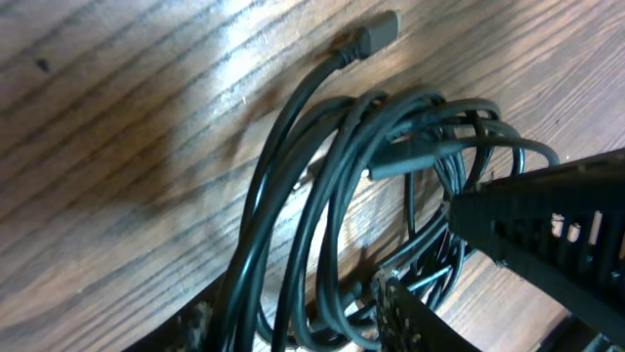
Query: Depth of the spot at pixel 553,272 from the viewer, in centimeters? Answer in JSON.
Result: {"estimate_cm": 9.6}
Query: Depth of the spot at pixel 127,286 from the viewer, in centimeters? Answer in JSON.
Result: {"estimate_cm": 11.1}
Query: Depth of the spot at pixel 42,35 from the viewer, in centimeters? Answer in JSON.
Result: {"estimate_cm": 7.9}
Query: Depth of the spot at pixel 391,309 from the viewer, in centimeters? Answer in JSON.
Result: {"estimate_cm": 8.2}
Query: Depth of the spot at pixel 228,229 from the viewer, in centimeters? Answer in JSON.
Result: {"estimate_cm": 12.2}
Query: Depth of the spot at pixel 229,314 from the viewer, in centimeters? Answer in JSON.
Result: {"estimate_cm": 7.6}
